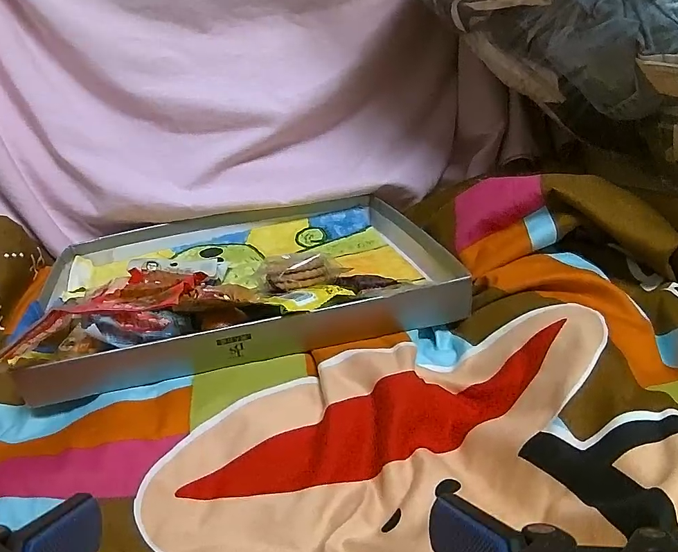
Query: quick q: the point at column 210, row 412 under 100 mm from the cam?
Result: nope
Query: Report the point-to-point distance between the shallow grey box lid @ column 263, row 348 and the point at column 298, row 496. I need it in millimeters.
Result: 114 mm
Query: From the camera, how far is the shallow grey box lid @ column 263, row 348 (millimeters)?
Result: 353 mm
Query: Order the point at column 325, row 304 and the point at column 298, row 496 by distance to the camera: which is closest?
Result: the point at column 298, row 496
